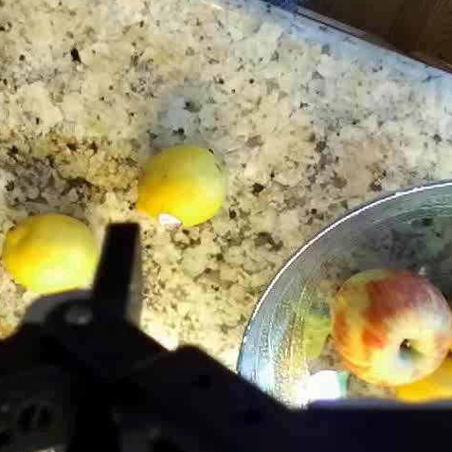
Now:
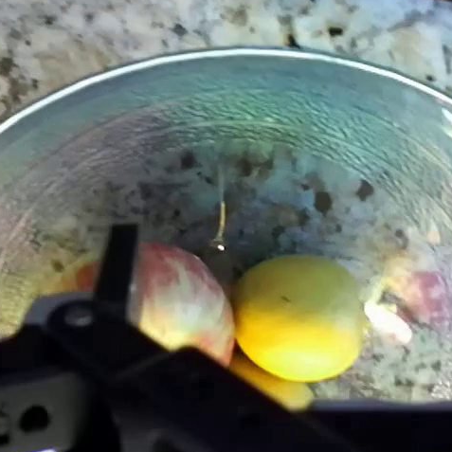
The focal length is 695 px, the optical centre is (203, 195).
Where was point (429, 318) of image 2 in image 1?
out of view
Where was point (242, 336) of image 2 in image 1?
out of view
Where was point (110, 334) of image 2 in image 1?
on the gripper
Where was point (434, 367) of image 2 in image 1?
out of view
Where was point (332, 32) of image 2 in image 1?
out of view
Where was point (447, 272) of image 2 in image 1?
out of view
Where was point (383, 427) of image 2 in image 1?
on the gripper
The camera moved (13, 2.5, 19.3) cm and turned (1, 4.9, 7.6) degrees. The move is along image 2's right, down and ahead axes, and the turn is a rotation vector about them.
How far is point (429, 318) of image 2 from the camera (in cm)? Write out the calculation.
Same point in image 1: out of view, so can't triangulate
Depth by eye ≈ 36.0 cm
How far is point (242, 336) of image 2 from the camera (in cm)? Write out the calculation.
Same point in image 1: out of view, so can't triangulate
Depth by eye ≈ 31.5 cm
